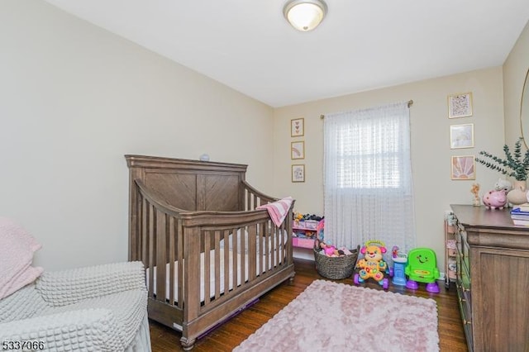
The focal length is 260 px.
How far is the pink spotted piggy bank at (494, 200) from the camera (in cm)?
217.2
